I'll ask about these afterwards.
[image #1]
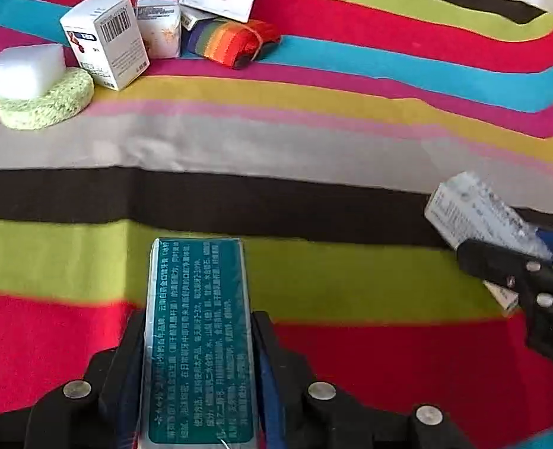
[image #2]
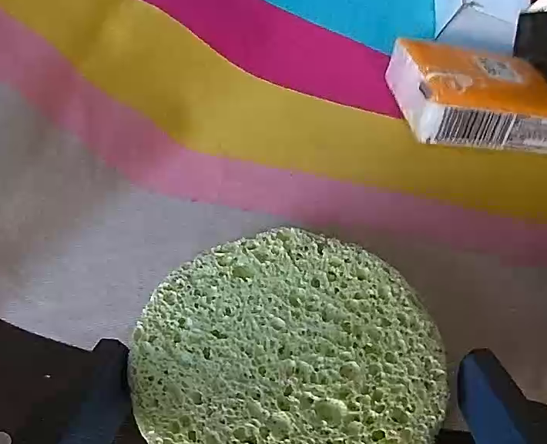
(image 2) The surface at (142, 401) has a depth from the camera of 9.5 centimeters.
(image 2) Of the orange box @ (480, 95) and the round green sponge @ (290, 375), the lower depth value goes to the round green sponge.
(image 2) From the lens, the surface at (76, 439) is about 7.9 centimeters away.
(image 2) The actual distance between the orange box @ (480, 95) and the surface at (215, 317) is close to 12.8 centimeters.
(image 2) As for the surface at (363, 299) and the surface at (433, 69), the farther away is the surface at (433, 69).
